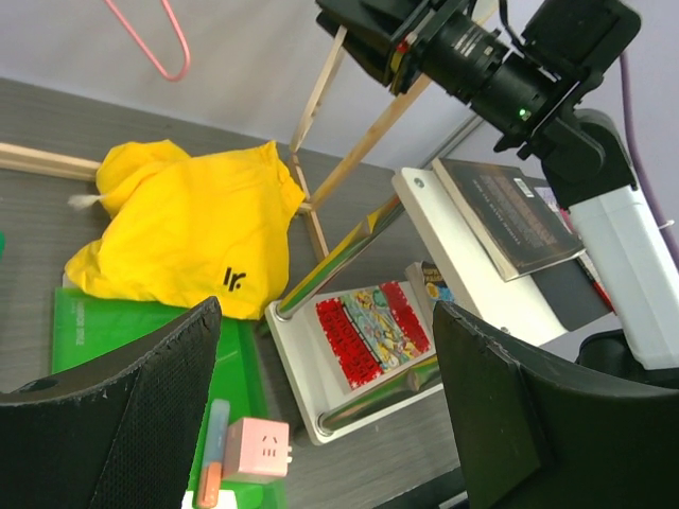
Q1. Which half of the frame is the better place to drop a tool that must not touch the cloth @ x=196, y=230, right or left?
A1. right

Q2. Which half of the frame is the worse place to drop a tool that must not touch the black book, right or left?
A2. right

